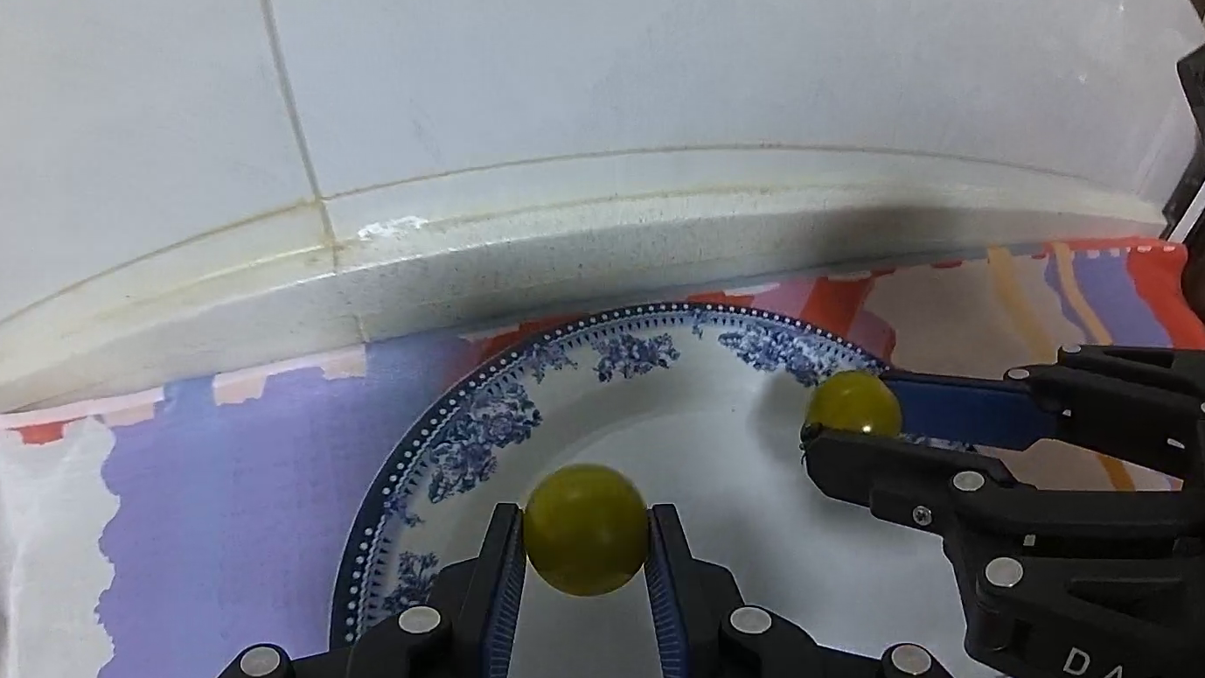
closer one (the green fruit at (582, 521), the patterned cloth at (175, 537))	the green fruit
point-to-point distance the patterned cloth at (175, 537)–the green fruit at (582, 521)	14 centimeters
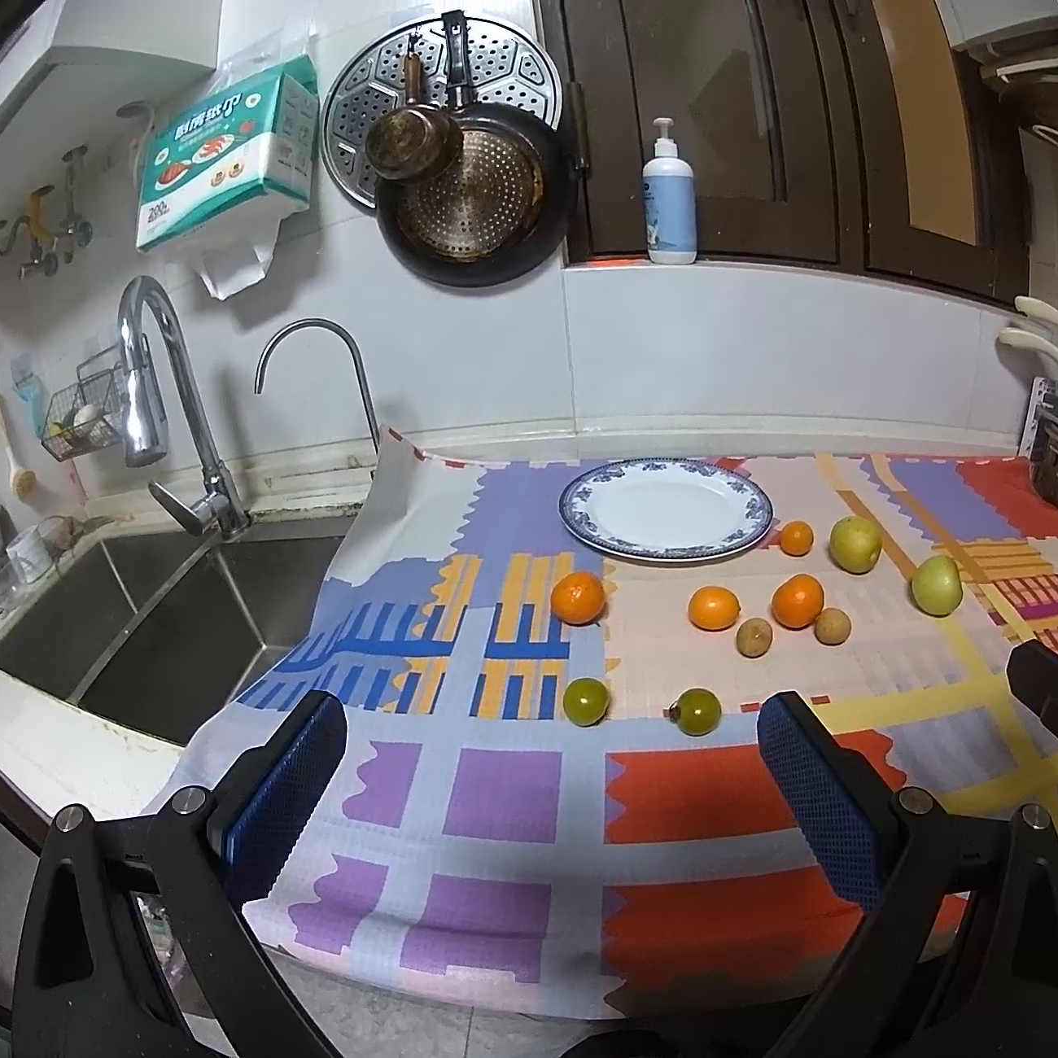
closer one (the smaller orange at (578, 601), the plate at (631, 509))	the smaller orange
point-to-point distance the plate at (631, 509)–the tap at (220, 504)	54 centimeters
